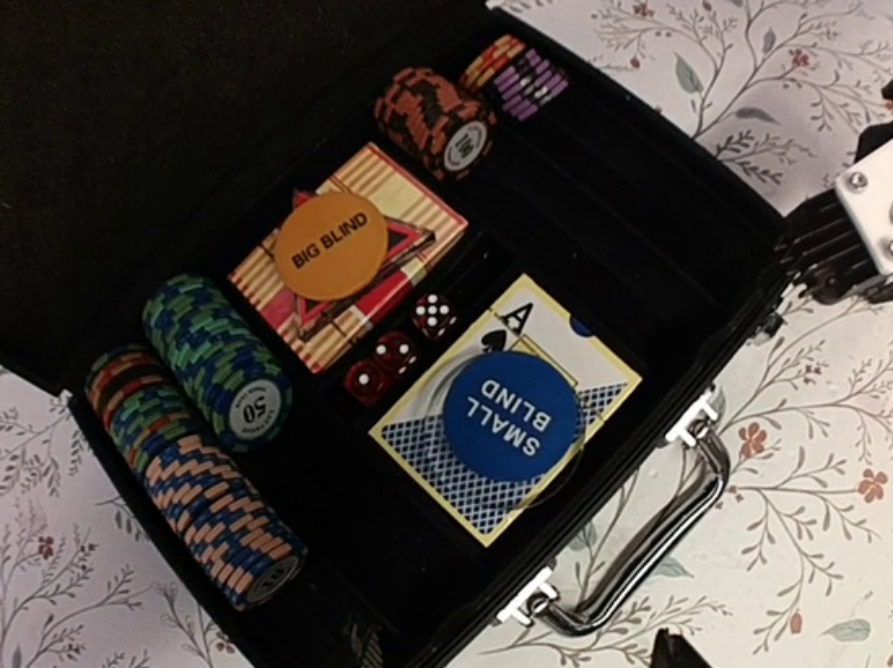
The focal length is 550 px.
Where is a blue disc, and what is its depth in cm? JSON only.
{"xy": [511, 407], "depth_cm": 20.0}
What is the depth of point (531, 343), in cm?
21.8
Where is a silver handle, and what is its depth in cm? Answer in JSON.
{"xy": [576, 621], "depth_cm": 20.7}
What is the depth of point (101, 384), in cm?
19.3
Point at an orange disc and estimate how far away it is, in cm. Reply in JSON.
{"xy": [331, 247], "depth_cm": 21.0}
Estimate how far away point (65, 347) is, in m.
0.20
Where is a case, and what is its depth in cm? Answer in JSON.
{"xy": [168, 134], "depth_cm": 18.7}
